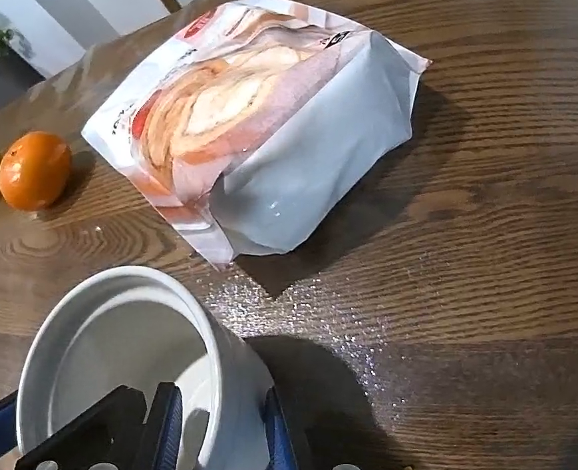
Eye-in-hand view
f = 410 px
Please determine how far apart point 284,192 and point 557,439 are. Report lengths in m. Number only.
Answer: 0.134
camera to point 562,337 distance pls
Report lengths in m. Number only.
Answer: 0.125
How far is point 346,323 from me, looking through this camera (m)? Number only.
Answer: 0.158
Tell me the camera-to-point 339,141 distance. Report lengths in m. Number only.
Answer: 0.150
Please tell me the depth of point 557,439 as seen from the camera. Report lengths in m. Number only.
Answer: 0.108
